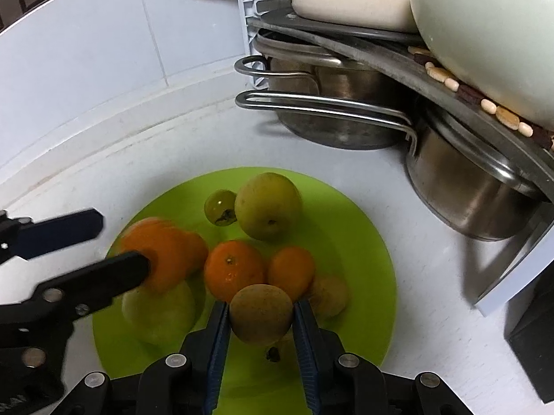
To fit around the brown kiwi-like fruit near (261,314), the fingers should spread 26 mm.
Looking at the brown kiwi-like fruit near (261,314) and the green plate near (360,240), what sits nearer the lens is the brown kiwi-like fruit.
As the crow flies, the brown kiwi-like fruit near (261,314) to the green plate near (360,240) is 115 mm.
